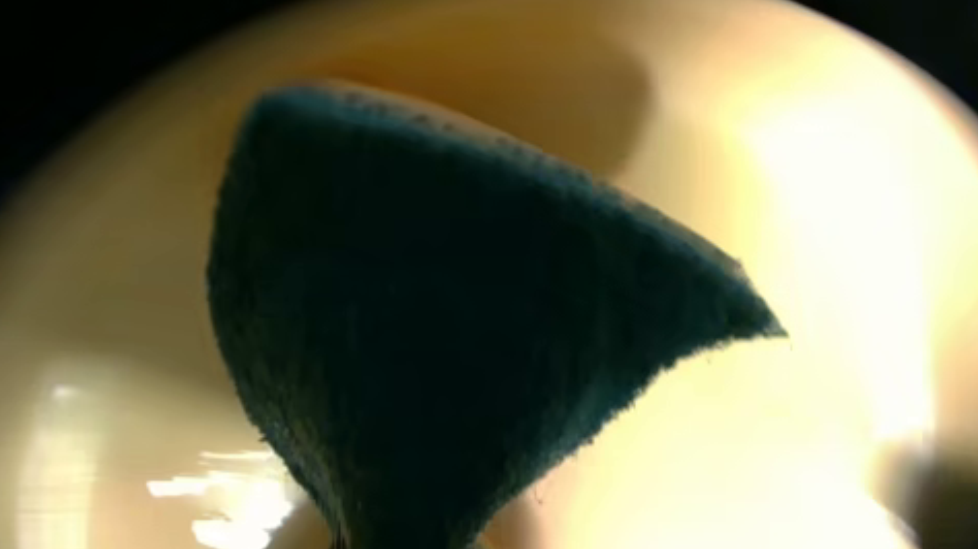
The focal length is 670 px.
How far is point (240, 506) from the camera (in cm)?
10.9
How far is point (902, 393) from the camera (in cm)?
13.2
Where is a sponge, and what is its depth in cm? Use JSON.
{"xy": [461, 298], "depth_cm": 7.6}
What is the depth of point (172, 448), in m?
0.104
